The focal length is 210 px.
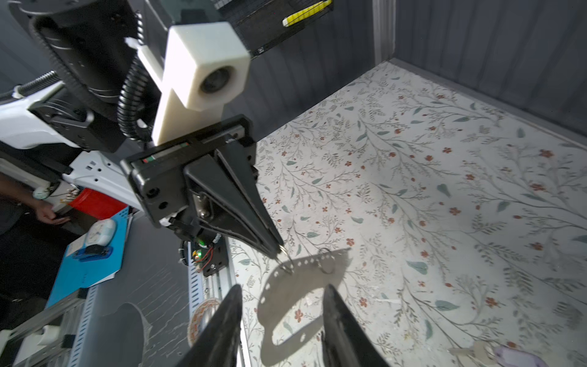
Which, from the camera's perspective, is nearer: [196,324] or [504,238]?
[504,238]

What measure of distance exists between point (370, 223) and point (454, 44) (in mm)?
494

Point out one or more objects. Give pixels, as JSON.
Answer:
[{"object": "key ring", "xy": [287, 260]}]

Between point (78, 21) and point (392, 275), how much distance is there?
1.568 ft

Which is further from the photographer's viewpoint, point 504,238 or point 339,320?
point 504,238

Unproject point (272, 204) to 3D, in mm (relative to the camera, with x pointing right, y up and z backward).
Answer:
(-33, -61, -566)

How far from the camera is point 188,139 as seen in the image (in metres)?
0.150

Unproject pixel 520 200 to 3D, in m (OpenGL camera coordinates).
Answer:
(0.415, -0.033, -0.360)

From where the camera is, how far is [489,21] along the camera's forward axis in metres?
0.439

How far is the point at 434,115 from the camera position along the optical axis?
0.521 meters

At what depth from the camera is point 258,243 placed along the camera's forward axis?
142mm

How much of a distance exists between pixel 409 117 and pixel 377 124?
81 millimetres

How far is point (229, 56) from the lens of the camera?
93 millimetres

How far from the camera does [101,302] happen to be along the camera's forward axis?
0.609 meters

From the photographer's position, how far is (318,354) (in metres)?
0.351

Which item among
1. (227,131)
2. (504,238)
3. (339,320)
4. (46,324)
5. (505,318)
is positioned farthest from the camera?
(46,324)

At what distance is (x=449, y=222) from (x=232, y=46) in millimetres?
459

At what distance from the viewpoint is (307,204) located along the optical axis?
1.719 ft
